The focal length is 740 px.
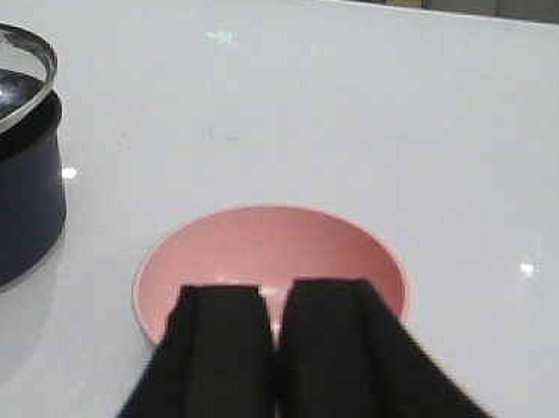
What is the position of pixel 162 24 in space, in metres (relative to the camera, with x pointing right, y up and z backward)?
(-0.135, 0.212, -0.841)

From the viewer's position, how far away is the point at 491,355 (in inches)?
16.47

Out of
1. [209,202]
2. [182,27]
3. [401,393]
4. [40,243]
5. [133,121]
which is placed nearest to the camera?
[401,393]

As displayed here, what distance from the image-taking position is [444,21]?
86.6 cm

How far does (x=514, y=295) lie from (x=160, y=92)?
376mm

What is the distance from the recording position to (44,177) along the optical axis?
0.45 m

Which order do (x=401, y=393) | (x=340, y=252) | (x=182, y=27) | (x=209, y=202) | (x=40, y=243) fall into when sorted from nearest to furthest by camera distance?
(x=401, y=393)
(x=340, y=252)
(x=40, y=243)
(x=209, y=202)
(x=182, y=27)

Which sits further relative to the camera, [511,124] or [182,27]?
[182,27]

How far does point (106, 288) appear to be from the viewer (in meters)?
0.46

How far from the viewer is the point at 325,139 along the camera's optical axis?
24.44 inches

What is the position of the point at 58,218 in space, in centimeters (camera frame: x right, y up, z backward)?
(-14.4, -0.6, -48.5)

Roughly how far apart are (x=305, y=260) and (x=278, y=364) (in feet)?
1.07

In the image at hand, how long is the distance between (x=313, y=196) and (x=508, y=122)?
0.21 meters

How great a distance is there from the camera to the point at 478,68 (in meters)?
0.75

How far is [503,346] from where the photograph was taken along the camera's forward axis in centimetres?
42.5

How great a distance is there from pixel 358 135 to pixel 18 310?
1.034ft

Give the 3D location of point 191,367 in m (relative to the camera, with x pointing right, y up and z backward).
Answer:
(-0.011, -0.019, -0.094)

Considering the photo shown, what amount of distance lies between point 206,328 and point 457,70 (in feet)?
2.27

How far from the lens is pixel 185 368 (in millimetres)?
94

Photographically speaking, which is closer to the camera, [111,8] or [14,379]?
[14,379]

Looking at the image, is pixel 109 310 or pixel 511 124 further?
pixel 511 124

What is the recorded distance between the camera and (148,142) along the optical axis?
0.61 metres

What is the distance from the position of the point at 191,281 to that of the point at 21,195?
0.11 metres
